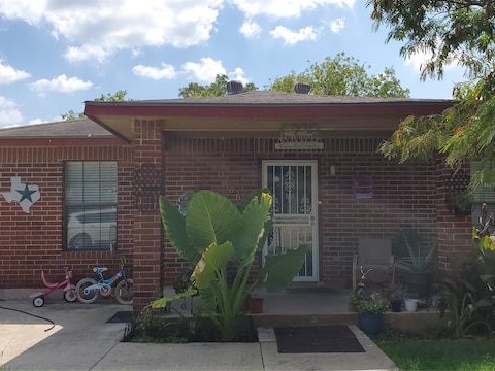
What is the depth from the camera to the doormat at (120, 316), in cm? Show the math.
Edges: (108, 319), (132, 319)
Real span across the line of sight: about 33.9 cm
Span in pixels = 132 - 108 = 24 px
Focal length: about 480 px
Depth = focal length * real span / span in pixels = 480 * 33.9 / 24 = 678.0 cm
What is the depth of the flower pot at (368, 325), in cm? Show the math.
Edges: (358, 323), (382, 323)
Real span across the line of sight: about 28.9 cm
Span in pixels = 382 - 358 = 24 px
Depth = focal length * real span / span in pixels = 480 * 28.9 / 24 = 578.0 cm
